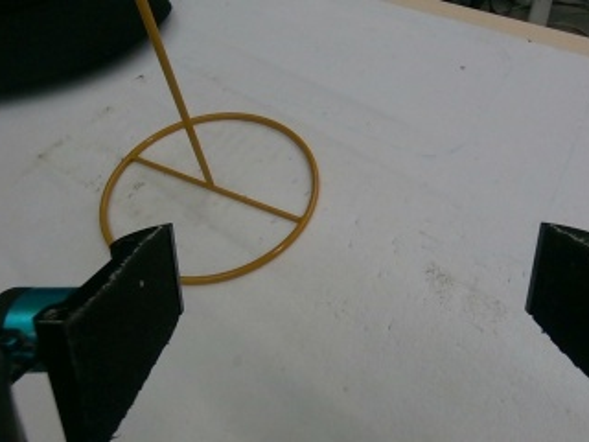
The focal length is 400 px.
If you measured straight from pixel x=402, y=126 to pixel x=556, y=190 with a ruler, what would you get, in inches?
4.8
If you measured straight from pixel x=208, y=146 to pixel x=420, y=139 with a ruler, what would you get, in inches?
6.6
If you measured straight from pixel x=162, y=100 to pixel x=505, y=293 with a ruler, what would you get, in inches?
12.5
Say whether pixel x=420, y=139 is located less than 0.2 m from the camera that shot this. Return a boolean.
False
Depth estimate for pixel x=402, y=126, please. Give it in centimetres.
32.1
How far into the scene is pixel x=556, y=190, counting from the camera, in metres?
0.271
